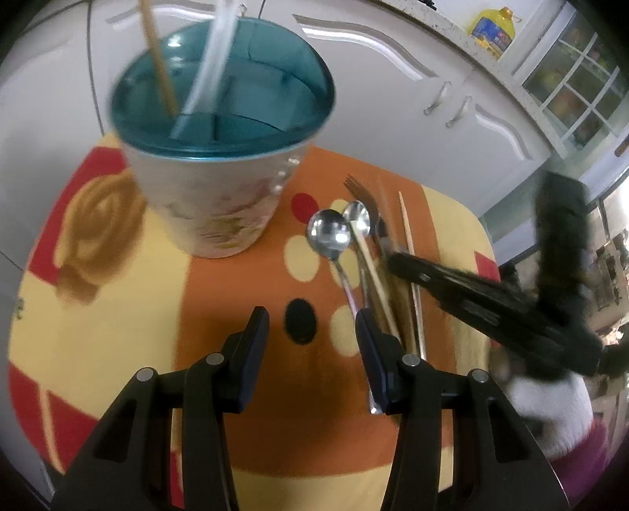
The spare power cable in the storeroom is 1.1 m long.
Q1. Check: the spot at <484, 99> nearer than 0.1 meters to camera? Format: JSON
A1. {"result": false}

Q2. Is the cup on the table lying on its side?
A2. No, it's upright

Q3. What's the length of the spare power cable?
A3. 1.1 m

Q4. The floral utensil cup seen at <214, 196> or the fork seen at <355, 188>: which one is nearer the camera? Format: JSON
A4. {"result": "floral utensil cup"}

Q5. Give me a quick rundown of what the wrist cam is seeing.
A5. A round table with a red, orange and yellow patterned cover holds a cup with a teal rim and a loose pile of spoons, a fork and sticks. Black gripper jaws come in from the bottom, and a second black gripper reaches in from the right near a gloved hand. White cabinets with a counter on top are behind the table.

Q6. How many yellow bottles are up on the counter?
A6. One

